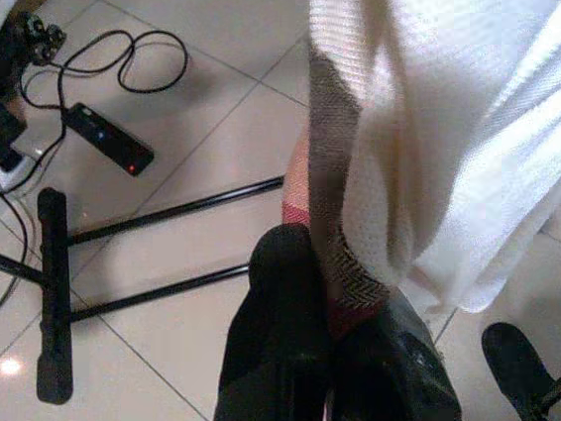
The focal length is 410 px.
closer to camera (the surface at column 46, row 156 vs the surface at column 518, row 316): The surface at column 518, row 316.
the surface at column 352, row 308 depth value: 6.3 cm.
depth of the surface at column 156, row 405: 66.9 cm.
the surface at column 218, row 252 distance to camera: 75.8 cm.
